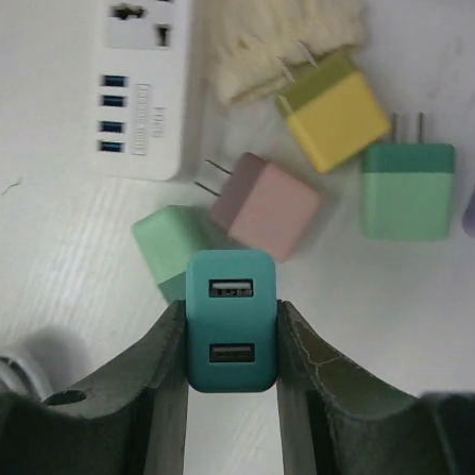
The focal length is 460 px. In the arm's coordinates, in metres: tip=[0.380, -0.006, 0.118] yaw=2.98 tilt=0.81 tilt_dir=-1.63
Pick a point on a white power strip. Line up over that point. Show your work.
White power strip: at (145, 89)
Going straight down, the gripper lands at: (232, 308)
Offset right in the image ≈ -0.051 m
Offset up in the image ≈ 0.091 m
Image right, in the arm's axes = (cos(yaw), sin(yaw)) = (cos(2.98), sin(2.98)) = (-0.987, 0.161)
Image up, in the arm's axes = (-sin(yaw), cos(yaw)) = (-0.161, -0.987)
Move = offset right × image right + offset up × image up = -0.051 × (-0.987, 0.161) + 0.091 × (-0.161, -0.987) = (0.036, -0.098) m
Goal = tip + move = (0.380, -0.006) + (0.036, -0.098) = (0.416, -0.104) m
Distance to move = √(0.036² + (-0.098)²) = 0.104 m
Already lined up (within 0.02 m)? 0.104 ≥ 0.02, so no
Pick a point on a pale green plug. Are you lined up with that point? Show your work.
Pale green plug: at (170, 239)
Going straight down, the gripper lands at: (232, 308)
Offset right in the image ≈ -0.039 m
Offset up in the image ≈ 0.020 m
Image right, in the arm's axes = (cos(yaw), sin(yaw)) = (cos(2.98), sin(2.98)) = (-0.987, 0.161)
Image up, in the arm's axes = (-sin(yaw), cos(yaw)) = (-0.161, -0.987)
Move = offset right × image right + offset up × image up = -0.039 × (-0.987, 0.161) + 0.020 × (-0.161, -0.987) = (0.035, -0.026) m
Goal = tip + move = (0.380, -0.006) + (0.035, -0.026) = (0.415, -0.032) m
Distance to move = √(0.035² + (-0.026)²) = 0.044 m
Lined up (within 0.02 m)? 0.044 ≥ 0.02, so no
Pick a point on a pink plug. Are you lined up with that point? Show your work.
Pink plug: at (266, 207)
Going straight down, the gripper lands at: (232, 308)
Offset right in the image ≈ 0.007 m
Offset up in the image ≈ 0.035 m
Image right, in the arm's axes = (cos(yaw), sin(yaw)) = (cos(2.98), sin(2.98)) = (-0.987, 0.161)
Image up, in the arm's axes = (-sin(yaw), cos(yaw)) = (-0.161, -0.987)
Move = offset right × image right + offset up × image up = 0.007 × (-0.987, 0.161) + 0.035 × (-0.161, -0.987) = (-0.013, -0.033) m
Goal = tip + move = (0.380, -0.006) + (-0.013, -0.033) = (0.367, -0.039) m
Distance to move = √((-0.013)² + (-0.033)²) = 0.035 m
Lined up (within 0.02 m)? 0.035 ≥ 0.02, so no
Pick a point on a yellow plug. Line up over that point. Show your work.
Yellow plug: at (334, 116)
Going straight down, the gripper lands at: (232, 308)
Offset right in the image ≈ 0.038 m
Offset up in the image ≈ 0.077 m
Image right, in the arm's axes = (cos(yaw), sin(yaw)) = (cos(2.98), sin(2.98)) = (-0.987, 0.161)
Image up, in the arm's axes = (-sin(yaw), cos(yaw)) = (-0.161, -0.987)
Move = offset right × image right + offset up × image up = 0.038 × (-0.987, 0.161) + 0.077 × (-0.161, -0.987) = (-0.050, -0.070) m
Goal = tip + move = (0.380, -0.006) + (-0.050, -0.070) = (0.330, -0.076) m
Distance to move = √((-0.050)² + (-0.070)²) = 0.086 m
Already lined up (within 0.02 m)? 0.086 ≥ 0.02, so no
